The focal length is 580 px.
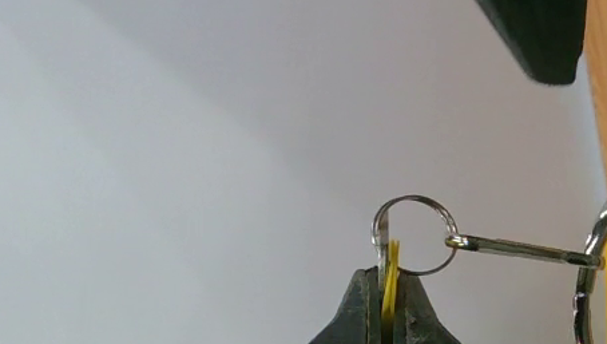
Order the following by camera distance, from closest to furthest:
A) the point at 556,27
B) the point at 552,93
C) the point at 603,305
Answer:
the point at 556,27 < the point at 603,305 < the point at 552,93

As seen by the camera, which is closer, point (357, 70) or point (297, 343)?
point (297, 343)

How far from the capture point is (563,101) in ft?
2.514

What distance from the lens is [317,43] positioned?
79.6 centimetres

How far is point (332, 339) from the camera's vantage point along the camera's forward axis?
98 millimetres

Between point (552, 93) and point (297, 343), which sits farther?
point (552, 93)

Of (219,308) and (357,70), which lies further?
(357,70)

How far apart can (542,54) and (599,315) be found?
0.697 metres

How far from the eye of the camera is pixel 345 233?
0.746 meters

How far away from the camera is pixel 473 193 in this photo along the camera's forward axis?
74.9 cm

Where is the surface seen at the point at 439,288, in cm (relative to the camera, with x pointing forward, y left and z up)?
(72.8, -17.7, -15.1)

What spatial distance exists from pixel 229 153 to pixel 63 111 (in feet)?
0.694

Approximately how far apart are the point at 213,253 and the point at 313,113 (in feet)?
0.728

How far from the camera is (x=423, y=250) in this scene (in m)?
0.734

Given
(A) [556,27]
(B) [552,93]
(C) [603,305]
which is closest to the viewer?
(A) [556,27]

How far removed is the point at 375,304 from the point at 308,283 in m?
0.629

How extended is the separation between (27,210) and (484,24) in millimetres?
640

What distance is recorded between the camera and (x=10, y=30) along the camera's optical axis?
2.656 ft

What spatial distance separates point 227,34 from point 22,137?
286mm

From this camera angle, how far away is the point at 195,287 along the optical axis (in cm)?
73.9

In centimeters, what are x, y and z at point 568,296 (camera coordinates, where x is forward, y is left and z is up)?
(71.7, -35.3, -16.5)

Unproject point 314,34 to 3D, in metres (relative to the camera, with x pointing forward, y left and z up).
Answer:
(0.798, -0.019, 0.183)

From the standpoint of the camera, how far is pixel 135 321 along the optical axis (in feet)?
2.407
